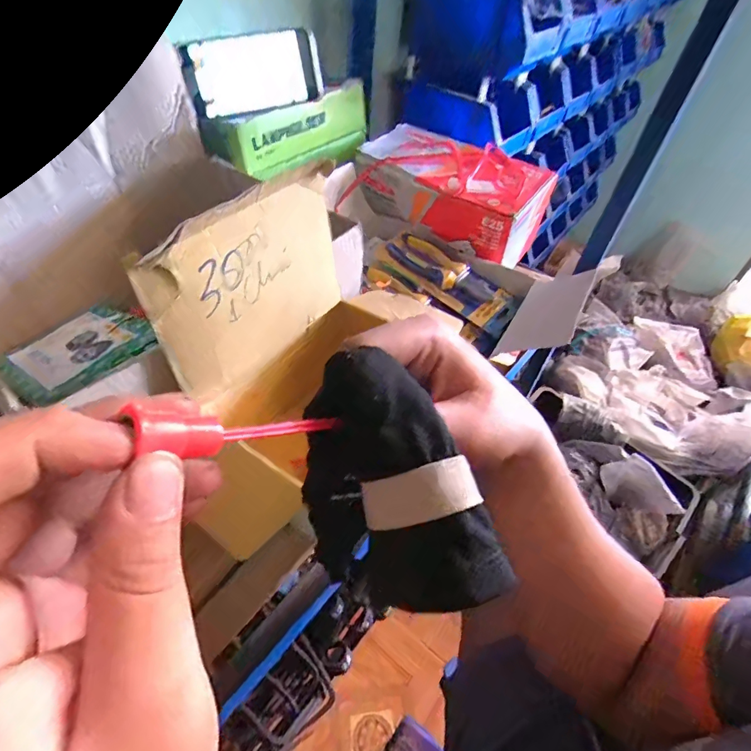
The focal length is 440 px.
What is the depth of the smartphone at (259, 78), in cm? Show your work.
Edge pixels: (185, 83), (318, 59)
Actual span parallel to the image plane ≈ 16.6 cm
Apparent span = √((318 - 185)² + (83 - 59)²) = 135 px
Depth = focal length × actual span / apparent span = 440 × 16.6 / 135 = 54.1 cm
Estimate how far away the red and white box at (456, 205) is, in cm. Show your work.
Edge pixels: (358, 151), (540, 227)
Actual span parallel to the image plane ≈ 29.0 cm
Apparent span = √((540 - 358)² + (227 - 151)²) = 197 px
Depth = focal length × actual span / apparent span = 440 × 29.0 / 197 = 64.8 cm
